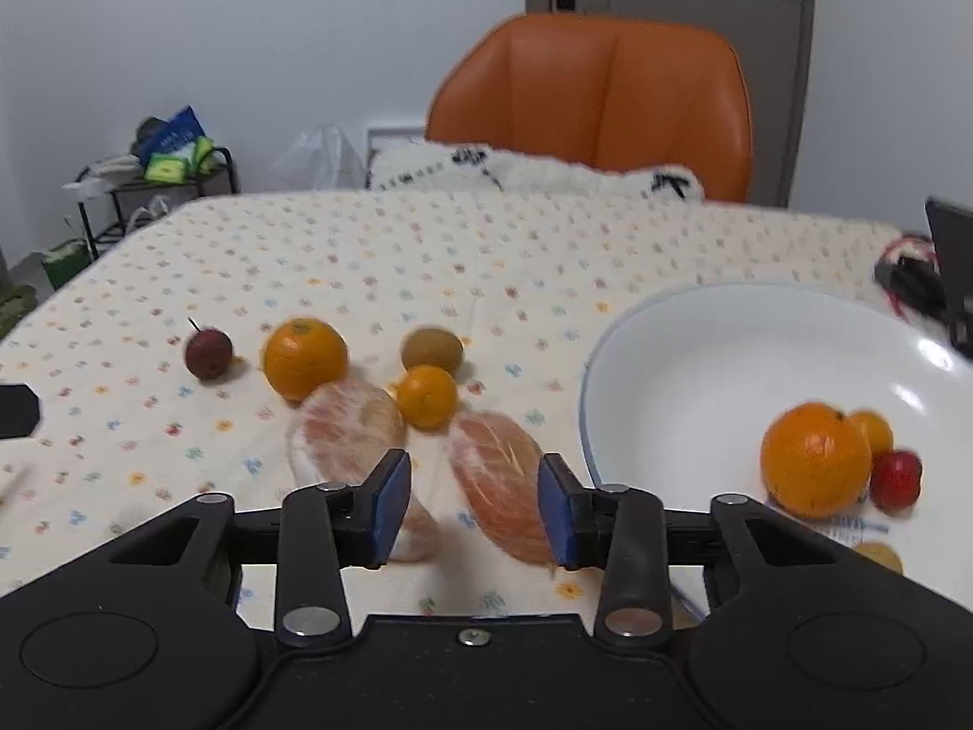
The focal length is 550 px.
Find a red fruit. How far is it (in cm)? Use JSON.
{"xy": [897, 471], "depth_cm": 15.6}
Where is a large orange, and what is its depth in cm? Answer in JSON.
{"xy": [815, 458], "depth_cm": 15.7}
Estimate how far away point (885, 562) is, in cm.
12.6
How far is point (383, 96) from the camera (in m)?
1.59
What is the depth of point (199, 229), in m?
0.43
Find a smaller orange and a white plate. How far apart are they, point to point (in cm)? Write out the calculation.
Smaller orange: pixel (427, 392), depth ~ 22.0 cm
White plate: pixel (688, 378), depth ~ 22.3 cm
Gap across the image ~ 11.1 cm
Depth gap = 22.3 - 22.0 = 0.3 cm
Straight-line distance = sqrt(gap across the image**2 + depth gap**2) = sqrt(11.1**2 + 0.3**2) = 11.1 cm
